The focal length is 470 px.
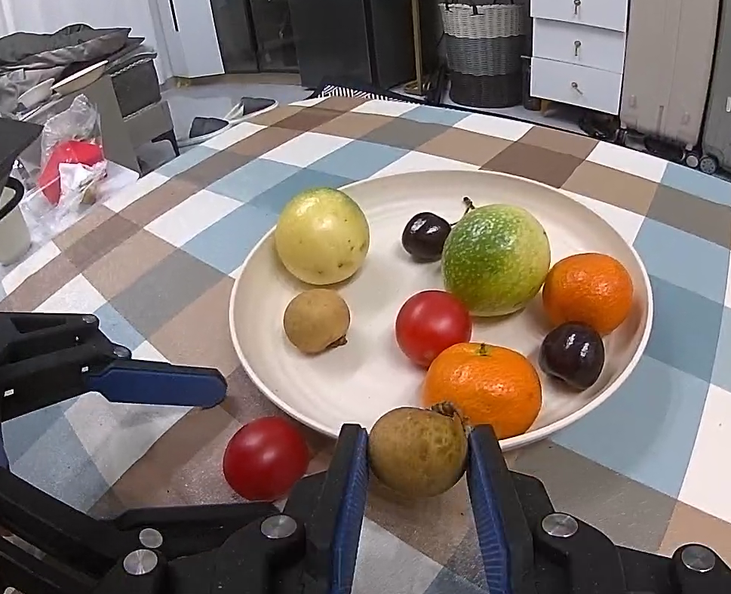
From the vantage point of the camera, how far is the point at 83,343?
0.171 meters

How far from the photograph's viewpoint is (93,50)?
1291 millimetres

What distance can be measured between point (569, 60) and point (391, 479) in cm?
166.7

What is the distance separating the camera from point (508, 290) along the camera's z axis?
0.608 ft

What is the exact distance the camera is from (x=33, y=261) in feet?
1.147

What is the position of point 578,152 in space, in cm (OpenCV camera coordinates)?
(17.6, -12.4, 34.7)

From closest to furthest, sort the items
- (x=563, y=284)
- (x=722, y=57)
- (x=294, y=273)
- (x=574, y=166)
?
(x=563, y=284) < (x=294, y=273) < (x=574, y=166) < (x=722, y=57)

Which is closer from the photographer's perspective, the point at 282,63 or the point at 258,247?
the point at 258,247

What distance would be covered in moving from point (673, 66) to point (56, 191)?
1649 mm

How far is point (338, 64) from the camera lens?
2023 mm

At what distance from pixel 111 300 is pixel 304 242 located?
155 millimetres

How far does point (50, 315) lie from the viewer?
0.568ft

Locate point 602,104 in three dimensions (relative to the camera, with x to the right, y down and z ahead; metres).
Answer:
(0.806, -0.692, 1.370)

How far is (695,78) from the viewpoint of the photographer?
106.7 centimetres

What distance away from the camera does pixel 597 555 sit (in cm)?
6.4

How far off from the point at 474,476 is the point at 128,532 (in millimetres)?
96

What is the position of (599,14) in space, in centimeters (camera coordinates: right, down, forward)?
(72.6, -94.3, 116.4)

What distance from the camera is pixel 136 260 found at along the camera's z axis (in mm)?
310

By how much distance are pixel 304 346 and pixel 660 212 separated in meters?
0.253

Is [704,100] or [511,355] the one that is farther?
[704,100]

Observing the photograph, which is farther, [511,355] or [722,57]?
[722,57]

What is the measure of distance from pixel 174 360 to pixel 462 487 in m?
0.156

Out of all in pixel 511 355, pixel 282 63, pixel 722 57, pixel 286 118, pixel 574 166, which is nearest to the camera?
pixel 511 355
